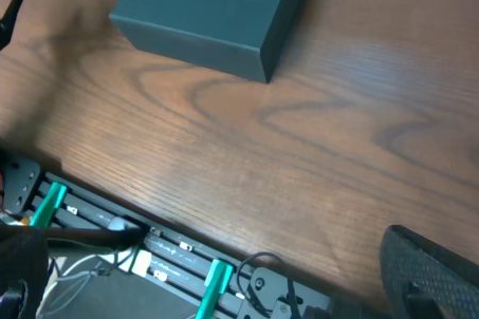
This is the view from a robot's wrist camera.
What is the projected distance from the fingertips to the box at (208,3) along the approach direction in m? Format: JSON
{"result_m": 0.337}
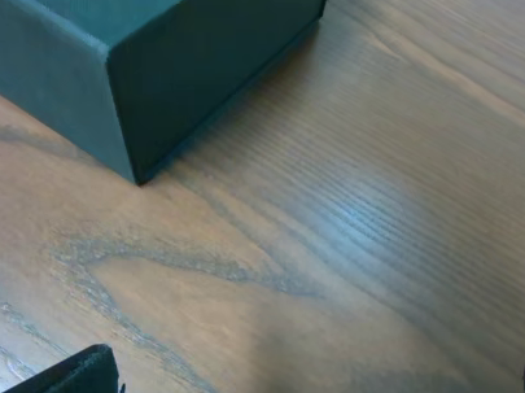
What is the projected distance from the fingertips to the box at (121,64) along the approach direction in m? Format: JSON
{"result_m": 0.083}
